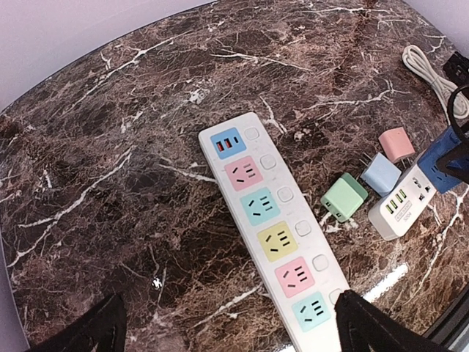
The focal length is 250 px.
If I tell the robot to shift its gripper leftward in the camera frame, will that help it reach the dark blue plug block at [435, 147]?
no
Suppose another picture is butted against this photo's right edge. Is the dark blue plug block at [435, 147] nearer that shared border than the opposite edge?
yes
